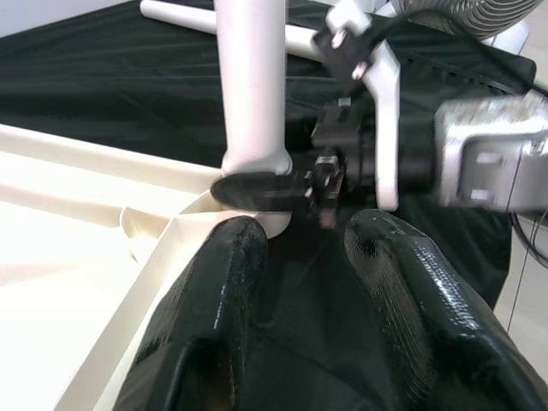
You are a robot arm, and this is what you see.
Query: How far does the camera sit from the spot at pixel (416, 141)?
(1) 3.5 in (2) 7.3 in
Result: (2) 7.3 in
Query: what is distance of the spot at pixel (485, 130) to the camera
(1) 3.0 in (2) 6.7 in (3) 9.9 in (4) 4.5 in
Result: (2) 6.7 in
Query: Find the depth of the spot at pixel (470, 123).
(1) 4.5 in (2) 6.8 in
Result: (2) 6.8 in
Query: Which is the far one, the spot at pixel (211, 269) or the spot at pixel (322, 265)?
(1) the spot at pixel (211, 269) (2) the spot at pixel (322, 265)
Result: (2) the spot at pixel (322, 265)
